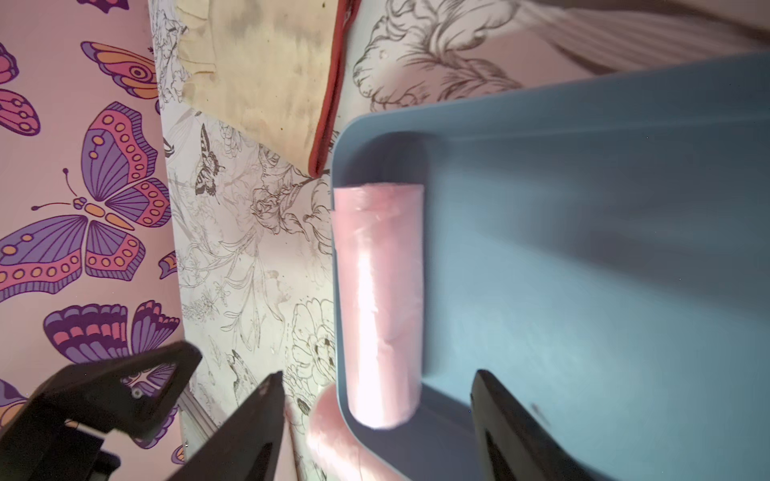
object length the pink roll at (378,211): 0.129m
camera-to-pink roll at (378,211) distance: 0.133m
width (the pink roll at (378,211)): 0.047m
